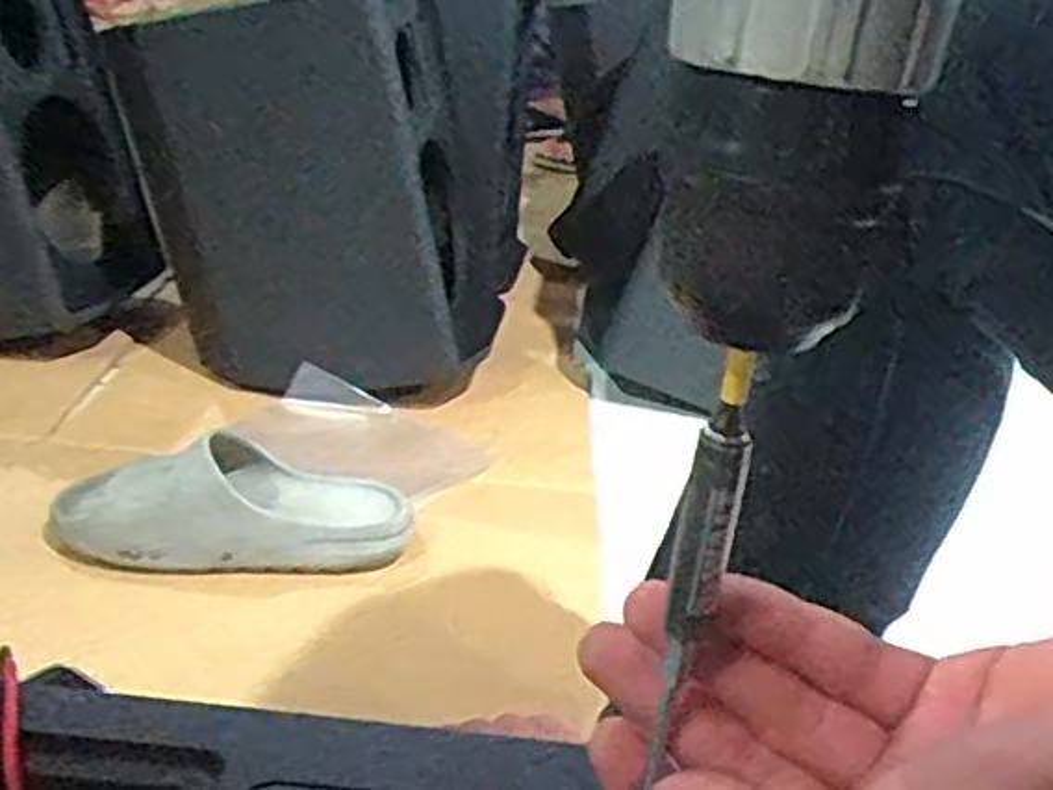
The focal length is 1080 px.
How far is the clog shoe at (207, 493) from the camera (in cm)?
88.4
